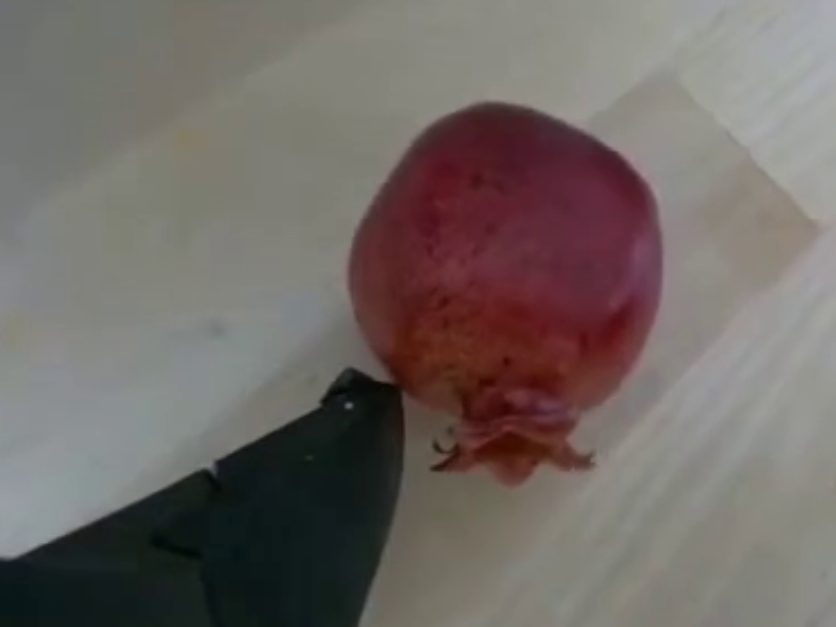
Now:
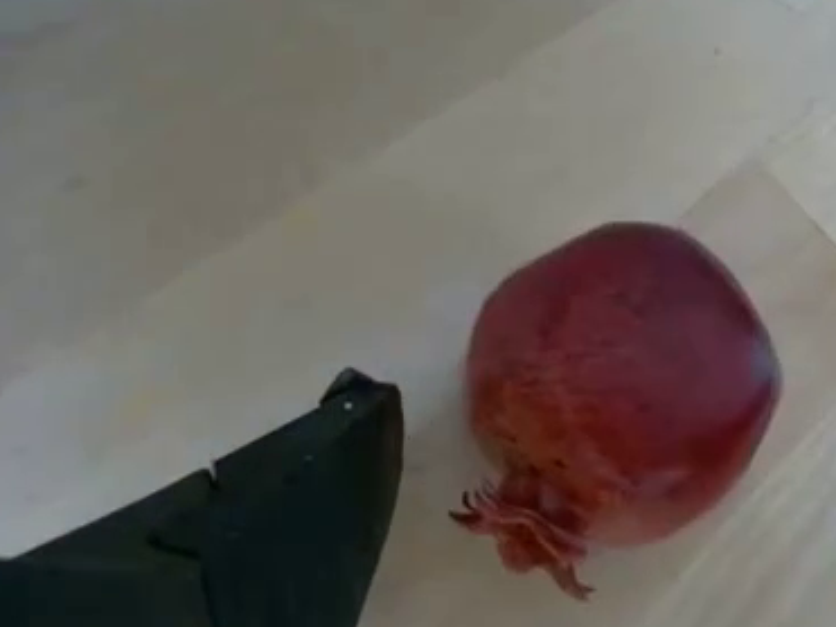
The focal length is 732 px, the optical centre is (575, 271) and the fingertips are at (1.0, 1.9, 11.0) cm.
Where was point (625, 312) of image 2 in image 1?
[507, 197]
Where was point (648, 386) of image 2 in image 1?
[531, 270]
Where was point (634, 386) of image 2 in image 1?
[527, 271]
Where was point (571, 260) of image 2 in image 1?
[440, 148]
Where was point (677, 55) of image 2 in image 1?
out of view
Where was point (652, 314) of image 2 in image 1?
[535, 199]
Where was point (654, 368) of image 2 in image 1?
[537, 253]
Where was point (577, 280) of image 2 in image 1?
[453, 172]
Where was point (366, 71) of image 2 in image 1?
out of view
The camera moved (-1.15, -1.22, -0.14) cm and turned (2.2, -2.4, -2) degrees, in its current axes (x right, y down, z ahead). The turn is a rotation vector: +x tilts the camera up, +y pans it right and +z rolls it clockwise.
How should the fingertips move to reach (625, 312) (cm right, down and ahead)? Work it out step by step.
Same point in image 1: (507, 197)
Lens distortion: small
Corrected for the turn = (507, 197) rotated by (-2.2, 2.4, 2) degrees = (540, 224)
Disparity in y = 224 − 312 = -88 px
Pixels from centre = 224 − 271 = -47 px
Depth = (focal length × move down − pixels from centre × move ahead) / disparity = (732 × (-1.22) − (-47) × (-0.14)) / (-88) = (-893.04 − 6.58) / (-88) = -899.62 / (-88) = 10.2 cm
Right of the camera = (x − centre x) × depth / focal length = (625 − 575) × 10.2 / 732 = 0.7 cm
Down from the camera = (y − centre y) × depth / focal length = (312 − 271) × 10.2 / 732 = 0.6 cm
From the fingertips = (right, down, depth) − fingertips = (0.7, 0.6, 10.2) − (1.0, 1.9, 11.0) = (-0.3, -1.3, -0.8) cm
Between the fingers? maybe
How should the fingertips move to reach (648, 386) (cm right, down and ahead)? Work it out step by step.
Same point in image 1: (531, 270)
Lens distortion: small
Corrected for the turn = (531, 270) rotated by (-2.2, 2.4, 2) degrees = (561, 297)
Disparity in y = 297 − 386 = -89 px
Pixels from centre = 297 − 271 = 26 px
Depth = (focal length × move down − pixels from centre × move ahead) / disparity = (732 × (-1.22) − 26 × (-0.14)) / (-89) = (-893.04 − (-3.64)) / (-89) = -889.4 / (-89) = 10.0 cm
Right of the camera = (x − centre x) × depth / focal length = (648 − 575) × 10.0 / 732 = 1.0 cm
Down from the camera = (y − centre y) × depth / focal length = (386 − 271) × 10.0 / 732 = 1.6 cm
From the fingertips = (right, down, depth) − fingertips = (1.0, 1.6, 10.0) − (1.0, 1.9, 11.0) = (0.0, -0.3, -1.0) cm
Between the fingers? yes
